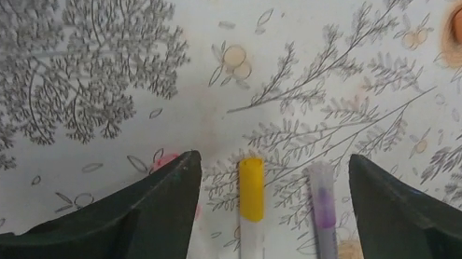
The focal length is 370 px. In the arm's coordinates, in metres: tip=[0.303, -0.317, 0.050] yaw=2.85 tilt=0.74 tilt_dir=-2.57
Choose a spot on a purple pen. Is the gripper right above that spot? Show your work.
Purple pen: pixel (320, 170)
Where the gripper would land: (241, 137)
Gap right in the image: about 0.043 m
Gap up in the image: about -0.027 m
Image right, in the arm's axes = (cos(yaw), sin(yaw)) = (cos(2.85), sin(2.85)) = (-0.958, 0.287)
Image up, in the arm's axes = (-sin(yaw), cos(yaw)) = (-0.287, -0.958)
Move = gap right * image right + gap up * image up = 0.043 * (-0.958, 0.287) + (-0.027) * (-0.287, -0.958) = (-0.033, 0.038) m
New position = tip + move = (0.303, -0.317) + (-0.033, 0.038) = (0.270, -0.279) m
Distance to move = sqrt((-0.033)^2 + 0.038^2) = 0.050 m
Lined up (within 0.02 m)? 0.050 >= 0.02, so no
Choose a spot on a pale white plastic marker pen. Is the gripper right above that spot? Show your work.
Pale white plastic marker pen: pixel (203, 253)
Where the gripper would land: (241, 137)
Gap right in the image: about -0.023 m
Gap up in the image: about -0.060 m
Image right, in the arm's axes = (cos(yaw), sin(yaw)) = (cos(2.85), sin(2.85)) = (-0.958, 0.287)
Image up, in the arm's axes = (-sin(yaw), cos(yaw)) = (-0.287, -0.958)
Move = gap right * image right + gap up * image up = -0.023 * (-0.958, 0.287) + (-0.060) * (-0.287, -0.958) = (0.039, 0.051) m
New position = tip + move = (0.303, -0.317) + (0.039, 0.051) = (0.342, -0.266) m
Distance to move = sqrt(0.039^2 + 0.051^2) = 0.064 m
Lined up (within 0.02 m)? 0.064 >= 0.02, so no
